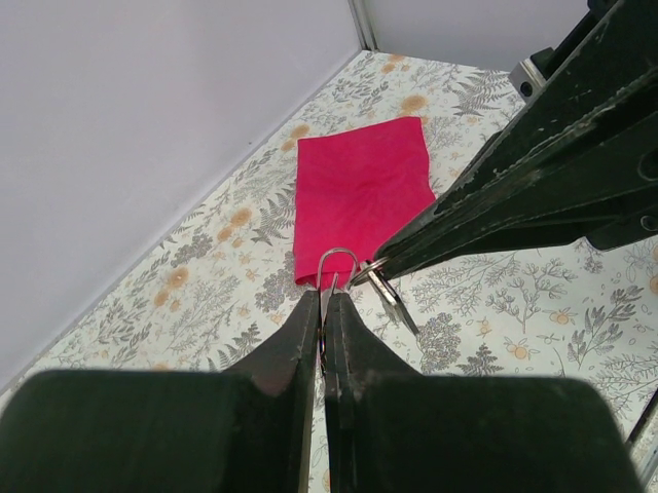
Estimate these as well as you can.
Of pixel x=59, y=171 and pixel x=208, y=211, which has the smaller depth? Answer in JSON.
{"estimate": "pixel x=59, y=171"}
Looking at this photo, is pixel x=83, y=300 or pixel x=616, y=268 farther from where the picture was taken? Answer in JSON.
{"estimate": "pixel x=83, y=300"}
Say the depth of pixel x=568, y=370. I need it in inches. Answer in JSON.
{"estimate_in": 15.3}
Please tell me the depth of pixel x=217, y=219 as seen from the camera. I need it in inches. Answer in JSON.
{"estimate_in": 28.1}
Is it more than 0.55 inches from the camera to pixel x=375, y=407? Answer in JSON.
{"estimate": true}
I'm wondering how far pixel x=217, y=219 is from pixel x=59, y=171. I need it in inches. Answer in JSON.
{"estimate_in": 9.7}
